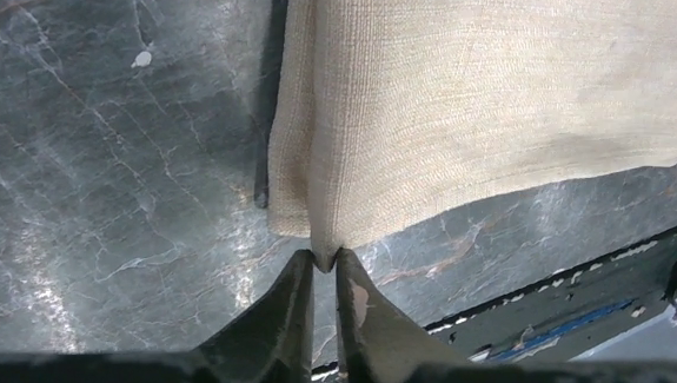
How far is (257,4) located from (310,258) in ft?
0.219

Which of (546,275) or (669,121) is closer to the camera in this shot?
(669,121)

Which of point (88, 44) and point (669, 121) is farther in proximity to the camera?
point (669, 121)

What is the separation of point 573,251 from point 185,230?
0.762 ft

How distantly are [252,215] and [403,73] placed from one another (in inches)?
2.54

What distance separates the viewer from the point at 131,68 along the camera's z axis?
0.119m

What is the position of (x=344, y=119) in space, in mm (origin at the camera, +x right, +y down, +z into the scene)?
(1, -19, 138)

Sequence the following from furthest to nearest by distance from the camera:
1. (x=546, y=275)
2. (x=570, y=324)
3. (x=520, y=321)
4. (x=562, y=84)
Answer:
(x=570, y=324)
(x=520, y=321)
(x=546, y=275)
(x=562, y=84)

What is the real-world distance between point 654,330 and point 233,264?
0.459 meters

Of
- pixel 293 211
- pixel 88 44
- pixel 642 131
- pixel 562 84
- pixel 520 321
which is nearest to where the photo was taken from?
pixel 88 44

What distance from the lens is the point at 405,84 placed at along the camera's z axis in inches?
5.82

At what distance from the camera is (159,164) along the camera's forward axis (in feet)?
0.451

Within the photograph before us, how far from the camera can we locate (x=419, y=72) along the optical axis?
0.150 meters

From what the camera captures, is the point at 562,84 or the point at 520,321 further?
the point at 520,321

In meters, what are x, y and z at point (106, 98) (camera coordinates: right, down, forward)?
(-0.056, -0.022, 0.121)

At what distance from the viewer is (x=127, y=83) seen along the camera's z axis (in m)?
0.121

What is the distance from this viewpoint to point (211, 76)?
130 millimetres

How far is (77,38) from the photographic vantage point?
110mm

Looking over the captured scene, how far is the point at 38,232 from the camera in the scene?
5.22 inches

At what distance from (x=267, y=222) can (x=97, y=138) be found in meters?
0.060

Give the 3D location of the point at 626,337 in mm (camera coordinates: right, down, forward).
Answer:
(252, 128, 446)

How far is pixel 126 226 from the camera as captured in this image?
14.4 cm

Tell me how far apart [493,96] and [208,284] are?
117mm
